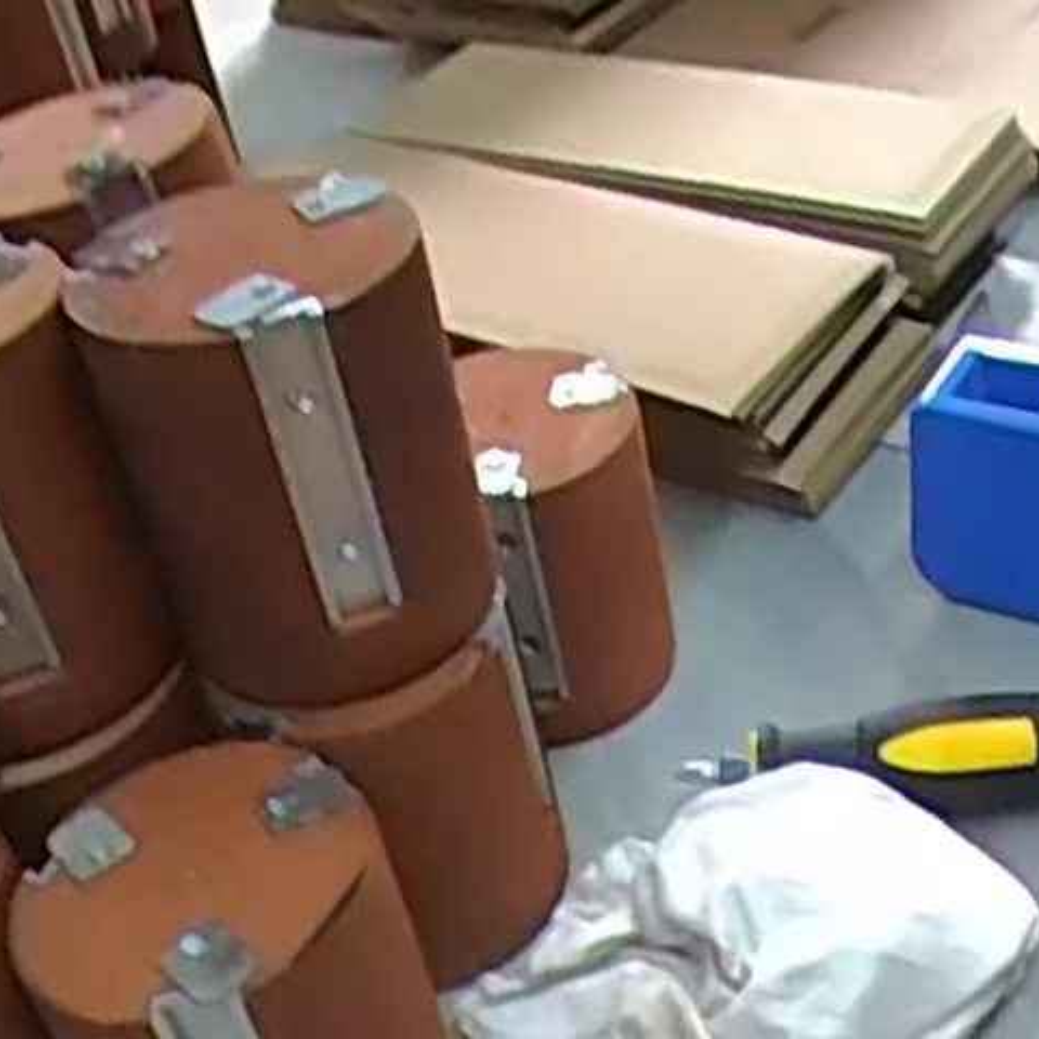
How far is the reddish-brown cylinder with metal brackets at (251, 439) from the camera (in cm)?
40.0
